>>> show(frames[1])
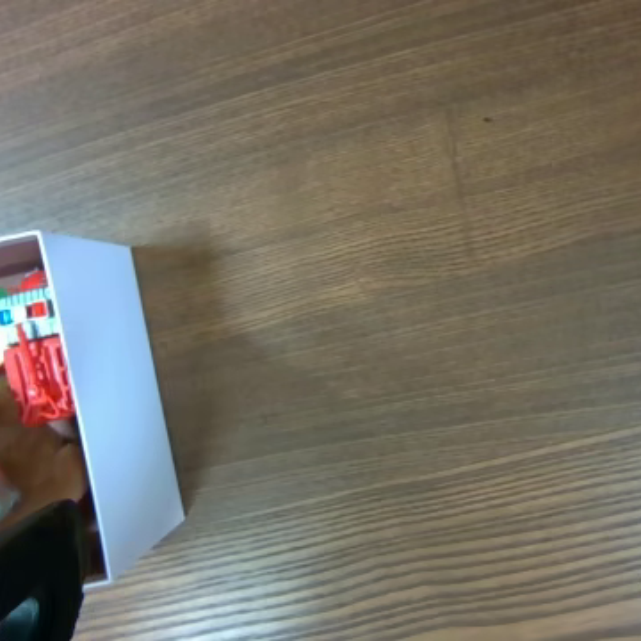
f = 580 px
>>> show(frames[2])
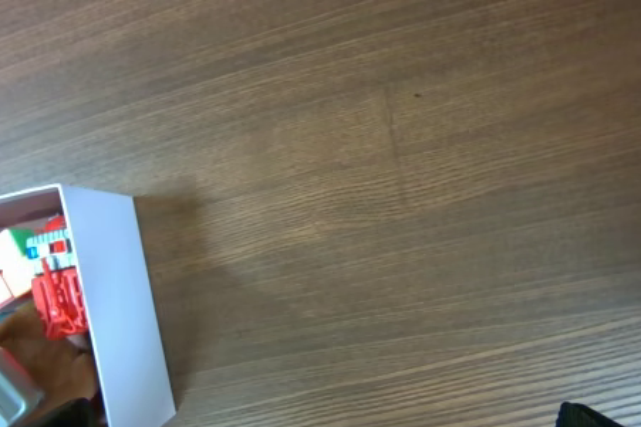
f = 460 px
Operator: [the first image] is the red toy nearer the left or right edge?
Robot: Left.
